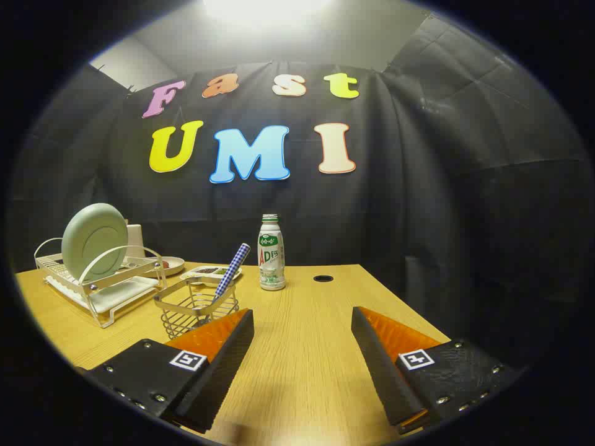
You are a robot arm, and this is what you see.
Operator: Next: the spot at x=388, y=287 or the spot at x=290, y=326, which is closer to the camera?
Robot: The spot at x=290, y=326.
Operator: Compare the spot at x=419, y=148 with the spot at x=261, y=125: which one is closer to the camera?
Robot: The spot at x=419, y=148.
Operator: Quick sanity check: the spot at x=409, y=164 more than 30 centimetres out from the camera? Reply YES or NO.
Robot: YES.
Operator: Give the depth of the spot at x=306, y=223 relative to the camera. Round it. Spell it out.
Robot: Eighty-three centimetres.
